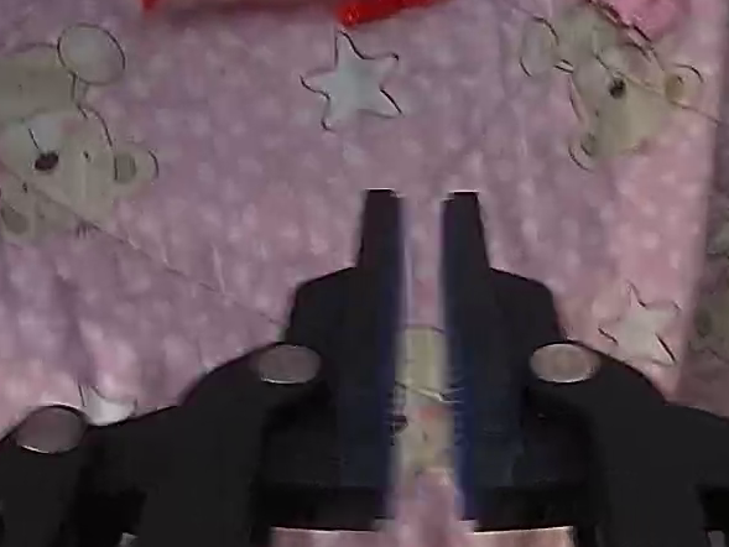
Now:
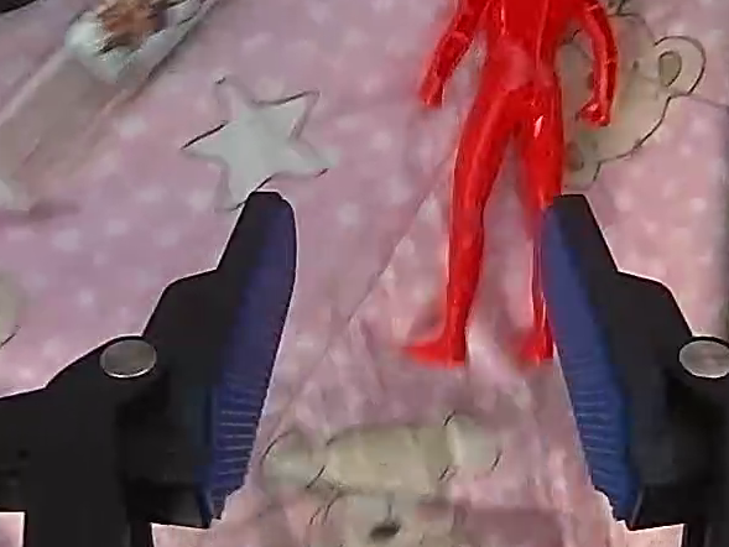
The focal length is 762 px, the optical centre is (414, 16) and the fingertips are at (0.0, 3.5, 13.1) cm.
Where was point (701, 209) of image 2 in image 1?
[689, 201]
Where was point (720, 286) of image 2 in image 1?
[693, 280]
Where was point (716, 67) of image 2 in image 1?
[710, 90]
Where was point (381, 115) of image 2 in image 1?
[447, 82]
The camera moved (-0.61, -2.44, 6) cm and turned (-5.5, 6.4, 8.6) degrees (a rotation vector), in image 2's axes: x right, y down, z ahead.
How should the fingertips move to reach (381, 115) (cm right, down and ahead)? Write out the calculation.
Same point in image 1: (447, 82)
Lens distortion: small
With the camera's turn undone = (447, 82) rotated by (5.5, -6.4, -8.6) degrees = (366, 10)
Shift in y = 10 − 115 = -105 px
Pixels from centre = 10 − 16 = -6 px
Depth = (focal length × move down − pixels from centre × move ahead) ÷ shift = (762 × (-2.44) − (-6) × 6) ÷ (-105) = (-1859.28 − (-36)) ÷ (-105) = -1823.28 ÷ (-105) = 17.4 cm
Right of the camera = (x − centre x) × depth ÷ focal length = (381 − 414) × 17.4 ÷ 762 = -0.8 cm
Down from the camera = (y − centre y) × depth ÷ focal length = (115 − 16) × 17.4 ÷ 762 = 2.3 cm
From the fingertips = (right, down, depth) − fingertips = (-0.8, 2.3, 17.4) − (0.0, 3.5, 13.1) = (-0.8, -1.2, 4.3) cm
Between the fingers? no
